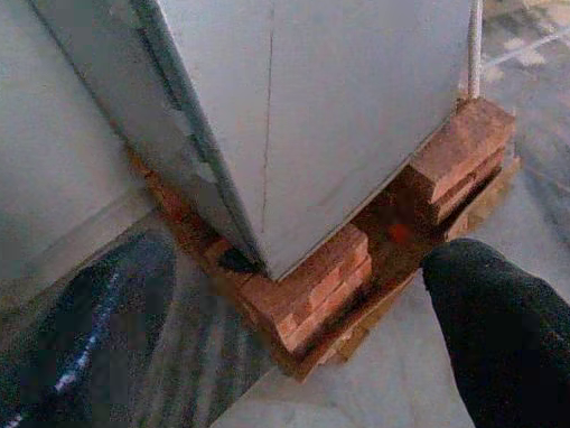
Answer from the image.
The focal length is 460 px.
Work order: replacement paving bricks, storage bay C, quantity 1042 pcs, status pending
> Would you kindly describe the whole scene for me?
The camera looks down at the corner of a large pale grey, box-like object with flat sides. Reddish blocks that look like bricks sit around its base, on what appears to be a wooden support. Two dark gripper fingers reach in from the lower left and lower right, over a greyish floor.
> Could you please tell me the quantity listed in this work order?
1042 pcs
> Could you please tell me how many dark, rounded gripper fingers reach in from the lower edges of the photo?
Two
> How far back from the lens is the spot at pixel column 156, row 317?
0.088 m
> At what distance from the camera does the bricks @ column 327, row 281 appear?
0.697 m
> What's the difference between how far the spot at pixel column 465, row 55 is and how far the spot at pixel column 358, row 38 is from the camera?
0.243 m
